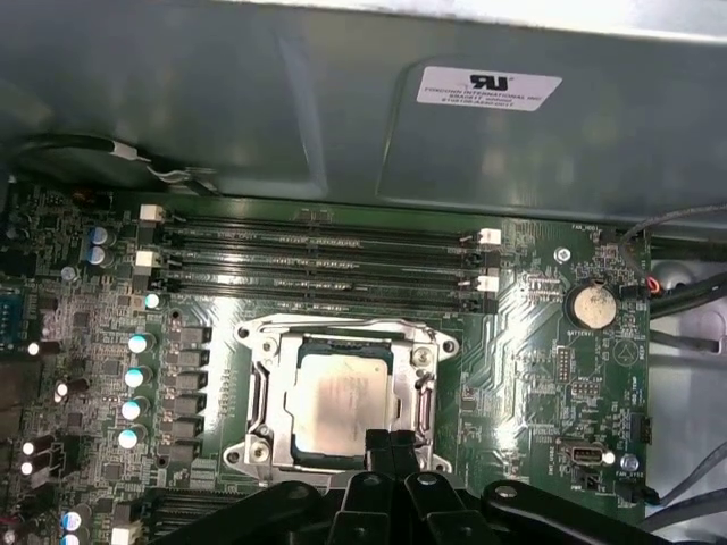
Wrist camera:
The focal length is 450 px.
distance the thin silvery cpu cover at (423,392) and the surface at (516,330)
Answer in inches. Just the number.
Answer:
2.1
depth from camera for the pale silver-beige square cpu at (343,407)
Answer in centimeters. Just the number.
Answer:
19.7
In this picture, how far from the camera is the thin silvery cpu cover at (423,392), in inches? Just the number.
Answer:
7.9
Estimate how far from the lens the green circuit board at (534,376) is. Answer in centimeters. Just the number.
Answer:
20.9
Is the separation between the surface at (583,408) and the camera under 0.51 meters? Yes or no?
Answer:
yes
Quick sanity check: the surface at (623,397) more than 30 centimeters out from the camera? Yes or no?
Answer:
no
